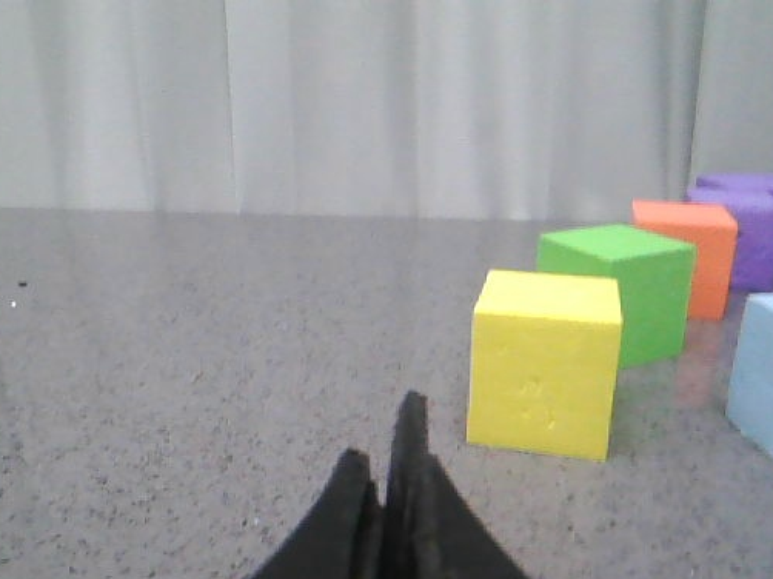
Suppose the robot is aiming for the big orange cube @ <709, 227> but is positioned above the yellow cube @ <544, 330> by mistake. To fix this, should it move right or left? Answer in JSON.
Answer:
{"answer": "right"}
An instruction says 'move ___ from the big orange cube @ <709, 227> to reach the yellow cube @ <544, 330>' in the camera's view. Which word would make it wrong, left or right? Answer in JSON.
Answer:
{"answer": "right"}
